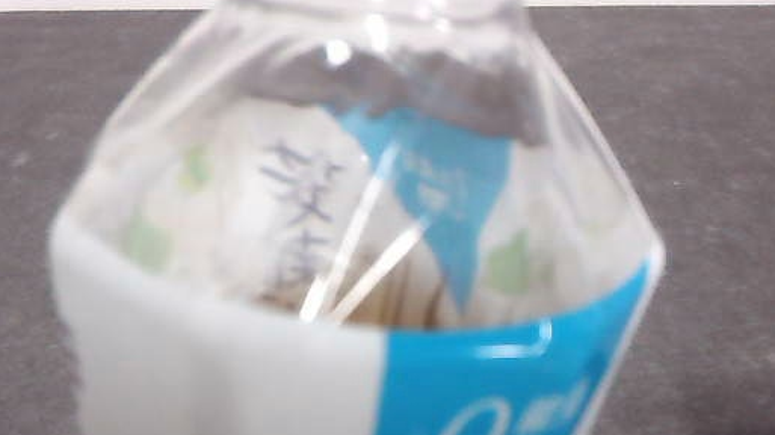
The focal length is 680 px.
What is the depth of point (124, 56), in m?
0.50
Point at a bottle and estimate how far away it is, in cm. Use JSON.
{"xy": [357, 251], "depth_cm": 23.3}
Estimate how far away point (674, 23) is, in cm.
57.2
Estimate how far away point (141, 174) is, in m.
0.28
